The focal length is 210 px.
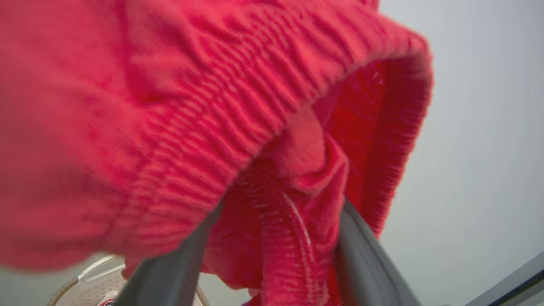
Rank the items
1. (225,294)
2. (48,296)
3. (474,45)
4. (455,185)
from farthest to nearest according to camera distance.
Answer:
(225,294)
(455,185)
(474,45)
(48,296)

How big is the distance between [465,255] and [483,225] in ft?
0.302

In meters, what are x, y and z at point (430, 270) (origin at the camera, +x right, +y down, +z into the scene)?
(0.444, 0.330, 0.552)

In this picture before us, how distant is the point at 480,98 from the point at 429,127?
0.115m

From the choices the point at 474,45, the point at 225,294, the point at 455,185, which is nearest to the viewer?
the point at 474,45

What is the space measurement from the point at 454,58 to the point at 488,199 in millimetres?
340

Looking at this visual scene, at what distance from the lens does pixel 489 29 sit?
16.30 inches

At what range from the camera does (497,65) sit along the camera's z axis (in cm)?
41.6

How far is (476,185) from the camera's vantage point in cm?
47.0

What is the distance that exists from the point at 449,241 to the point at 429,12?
0.572 meters

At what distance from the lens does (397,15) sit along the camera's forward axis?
50.6cm

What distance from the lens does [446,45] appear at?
1.520 feet

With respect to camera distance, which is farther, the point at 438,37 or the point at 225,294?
the point at 225,294

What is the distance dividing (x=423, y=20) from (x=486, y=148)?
0.333m

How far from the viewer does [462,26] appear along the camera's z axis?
0.440 meters

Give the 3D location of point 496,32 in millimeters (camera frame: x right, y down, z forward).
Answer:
(484, -254, 408)

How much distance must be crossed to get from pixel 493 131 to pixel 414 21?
1.027ft

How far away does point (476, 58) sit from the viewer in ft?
1.430

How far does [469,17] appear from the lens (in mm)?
430

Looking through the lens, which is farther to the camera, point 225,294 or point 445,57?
point 225,294

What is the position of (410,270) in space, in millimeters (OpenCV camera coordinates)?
(406, 343, 582)

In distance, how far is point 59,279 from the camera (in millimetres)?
352

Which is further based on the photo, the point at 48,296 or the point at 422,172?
the point at 422,172
